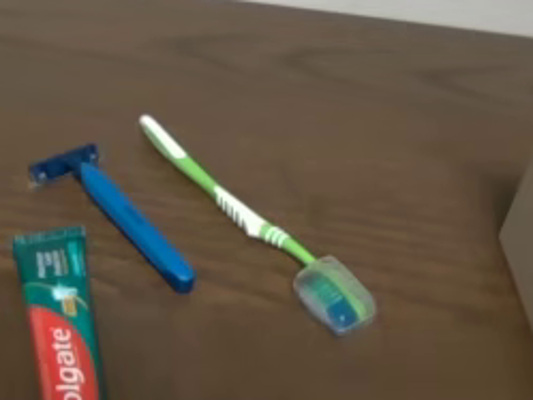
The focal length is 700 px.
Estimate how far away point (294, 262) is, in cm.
35.1
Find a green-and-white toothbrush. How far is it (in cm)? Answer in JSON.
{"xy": [334, 294], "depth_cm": 31.8}
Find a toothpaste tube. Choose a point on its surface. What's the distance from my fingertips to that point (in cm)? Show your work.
Where the fingertips would meet: at (269, 346), depth ≈ 9.5 cm
Toothpaste tube: at (48, 251), depth ≈ 31.9 cm
Ahead = object depth − fingertip depth = 31.9 − 9.5 = 22.4 cm
Right of the fingertips ≈ -10.4 cm
Down from the fingertips ≈ 3.6 cm
Straight-line distance = √(ahead² + right² + down²) = √(22.4² + (-10.4)² + 3.6²) = 25.0 cm
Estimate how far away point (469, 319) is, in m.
0.34
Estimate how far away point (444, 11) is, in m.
0.63
